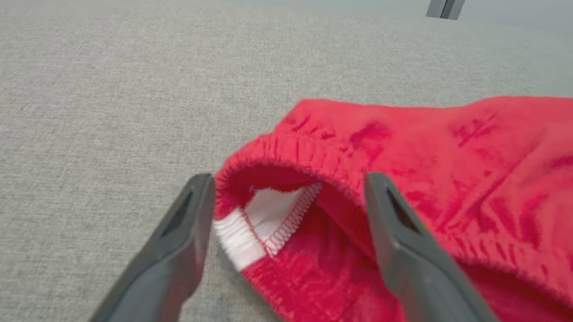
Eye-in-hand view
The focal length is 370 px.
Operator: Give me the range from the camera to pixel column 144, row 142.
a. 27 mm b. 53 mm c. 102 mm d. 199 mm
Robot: d
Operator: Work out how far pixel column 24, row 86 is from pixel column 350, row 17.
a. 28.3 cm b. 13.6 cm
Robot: a
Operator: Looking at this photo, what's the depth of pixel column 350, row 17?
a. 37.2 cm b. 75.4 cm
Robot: a
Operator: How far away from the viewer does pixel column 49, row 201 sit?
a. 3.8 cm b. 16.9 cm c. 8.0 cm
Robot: b
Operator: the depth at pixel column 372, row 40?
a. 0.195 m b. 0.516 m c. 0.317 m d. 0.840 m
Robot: c
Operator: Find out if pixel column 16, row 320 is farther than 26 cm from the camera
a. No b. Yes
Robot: a
